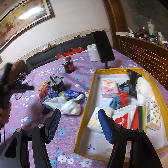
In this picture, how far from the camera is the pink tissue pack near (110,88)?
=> 25.1 cm
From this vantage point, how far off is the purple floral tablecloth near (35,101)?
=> 33.2 cm
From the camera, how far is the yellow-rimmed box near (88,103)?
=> 21.3 cm
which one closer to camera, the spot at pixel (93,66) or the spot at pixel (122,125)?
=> the spot at pixel (122,125)
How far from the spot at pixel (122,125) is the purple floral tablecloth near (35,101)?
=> 37.9 cm
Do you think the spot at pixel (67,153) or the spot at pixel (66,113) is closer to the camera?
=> the spot at pixel (67,153)
